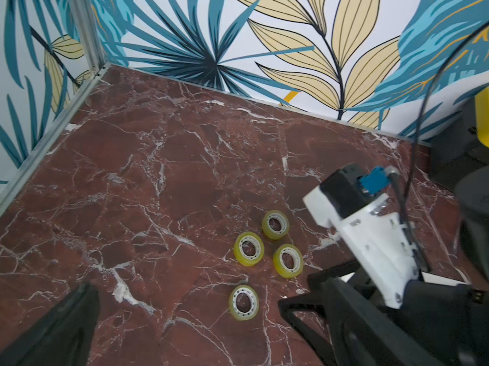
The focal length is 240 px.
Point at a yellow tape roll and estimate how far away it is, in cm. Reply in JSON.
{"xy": [287, 250], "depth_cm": 40.0}
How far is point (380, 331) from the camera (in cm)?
6.6
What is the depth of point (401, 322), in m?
0.16
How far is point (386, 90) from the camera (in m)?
0.56
